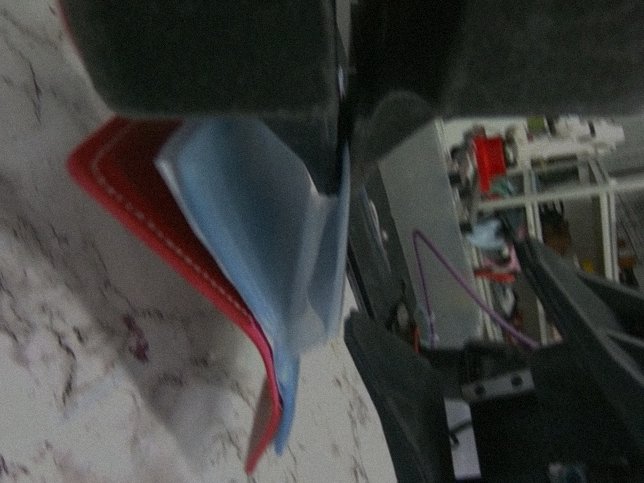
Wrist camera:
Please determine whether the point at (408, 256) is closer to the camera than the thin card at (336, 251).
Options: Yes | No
No
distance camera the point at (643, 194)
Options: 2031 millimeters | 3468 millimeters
2031 millimeters
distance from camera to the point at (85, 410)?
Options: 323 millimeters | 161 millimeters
161 millimeters
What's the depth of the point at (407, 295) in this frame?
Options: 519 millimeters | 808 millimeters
519 millimeters
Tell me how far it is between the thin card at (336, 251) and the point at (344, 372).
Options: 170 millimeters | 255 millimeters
255 millimeters
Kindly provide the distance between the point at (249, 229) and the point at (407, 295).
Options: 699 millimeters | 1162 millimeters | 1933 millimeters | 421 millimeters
421 millimeters
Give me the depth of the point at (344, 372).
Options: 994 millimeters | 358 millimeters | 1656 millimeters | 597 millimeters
358 millimeters
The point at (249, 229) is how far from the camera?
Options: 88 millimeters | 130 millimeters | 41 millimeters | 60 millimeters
130 millimeters
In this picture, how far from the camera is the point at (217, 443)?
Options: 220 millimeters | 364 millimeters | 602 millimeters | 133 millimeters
220 millimeters
